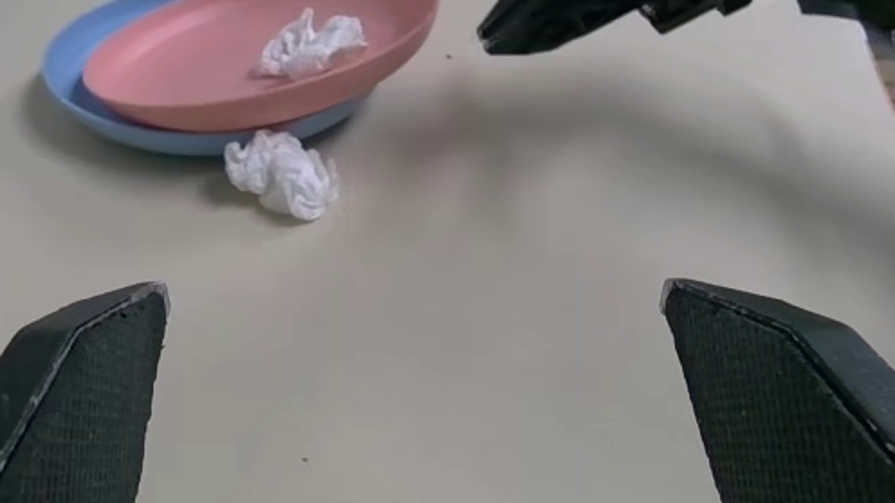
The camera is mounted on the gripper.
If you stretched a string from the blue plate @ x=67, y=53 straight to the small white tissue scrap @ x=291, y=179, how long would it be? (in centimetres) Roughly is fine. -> They're about 18 centimetres apart.
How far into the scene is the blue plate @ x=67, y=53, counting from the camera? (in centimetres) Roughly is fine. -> Roughly 40 centimetres from the viewpoint.
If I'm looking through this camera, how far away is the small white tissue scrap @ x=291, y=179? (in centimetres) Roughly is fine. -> I'd say 31 centimetres.
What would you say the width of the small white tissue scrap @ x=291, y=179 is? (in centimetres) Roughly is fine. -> Close to 3 centimetres.
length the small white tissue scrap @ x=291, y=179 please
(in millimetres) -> It's 54 millimetres long.
